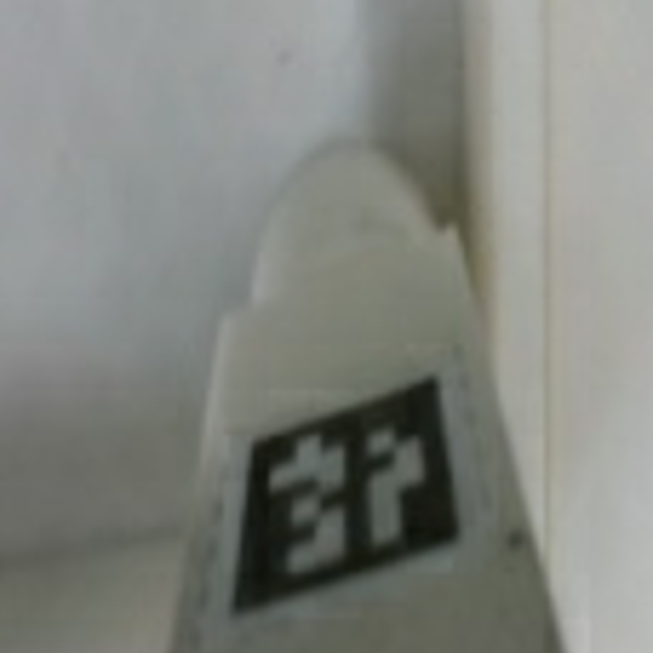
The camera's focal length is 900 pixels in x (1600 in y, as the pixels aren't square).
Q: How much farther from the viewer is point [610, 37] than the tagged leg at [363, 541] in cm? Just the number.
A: 3.6
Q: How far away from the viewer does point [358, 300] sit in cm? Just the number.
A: 11.1
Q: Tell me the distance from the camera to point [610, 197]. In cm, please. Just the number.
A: 11.9
